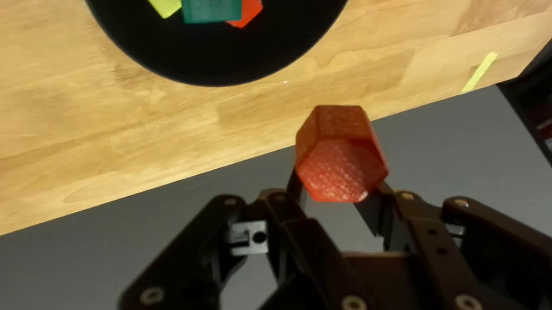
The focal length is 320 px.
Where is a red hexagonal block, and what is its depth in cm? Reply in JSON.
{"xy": [341, 165], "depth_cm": 13.3}
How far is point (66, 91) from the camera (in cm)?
28.8
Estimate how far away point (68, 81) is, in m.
0.281
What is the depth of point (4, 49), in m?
0.241
